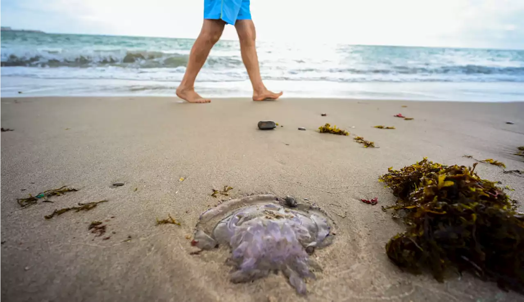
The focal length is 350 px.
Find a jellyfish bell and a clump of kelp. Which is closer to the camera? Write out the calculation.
Jellyfish bell: pixel (265, 237), depth ~ 68.4 cm
Clump of kelp: pixel (75, 208), depth ~ 79.4 cm
Depths: 68.4 < 79.4
Answer: jellyfish bell
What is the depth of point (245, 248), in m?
0.681
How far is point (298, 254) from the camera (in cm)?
68.1
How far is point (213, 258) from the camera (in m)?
0.685
